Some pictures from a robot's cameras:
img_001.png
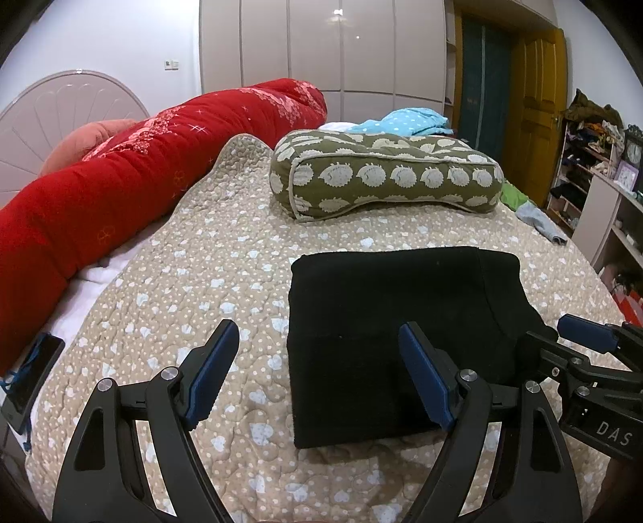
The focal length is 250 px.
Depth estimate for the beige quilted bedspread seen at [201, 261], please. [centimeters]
29.8 cm
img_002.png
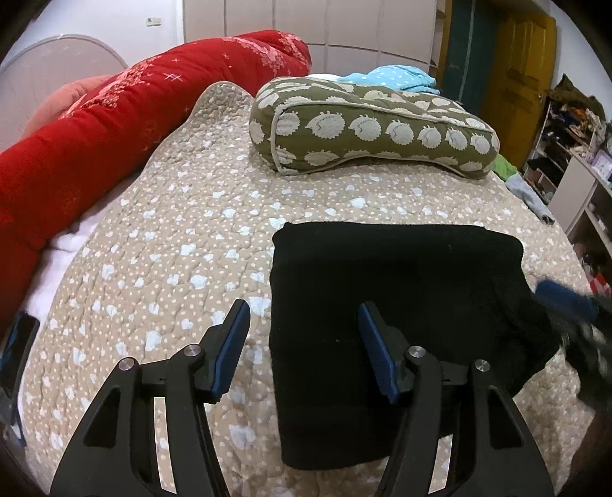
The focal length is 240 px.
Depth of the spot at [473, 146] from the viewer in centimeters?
27.0 cm
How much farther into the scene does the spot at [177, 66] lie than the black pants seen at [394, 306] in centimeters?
18.7 cm
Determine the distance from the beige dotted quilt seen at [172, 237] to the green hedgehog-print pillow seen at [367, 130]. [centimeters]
26.1 cm
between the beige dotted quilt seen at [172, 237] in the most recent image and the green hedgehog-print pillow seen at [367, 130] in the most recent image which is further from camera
the green hedgehog-print pillow
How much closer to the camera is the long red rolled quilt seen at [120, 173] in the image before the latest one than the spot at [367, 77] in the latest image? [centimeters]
39.6 cm
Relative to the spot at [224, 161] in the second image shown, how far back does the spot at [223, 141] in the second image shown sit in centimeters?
5.2 cm
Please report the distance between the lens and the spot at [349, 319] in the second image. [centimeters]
12.1 cm
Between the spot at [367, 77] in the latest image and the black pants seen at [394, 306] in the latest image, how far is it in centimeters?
89.4 cm
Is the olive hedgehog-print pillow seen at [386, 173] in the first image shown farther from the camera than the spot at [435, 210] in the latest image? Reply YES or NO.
YES
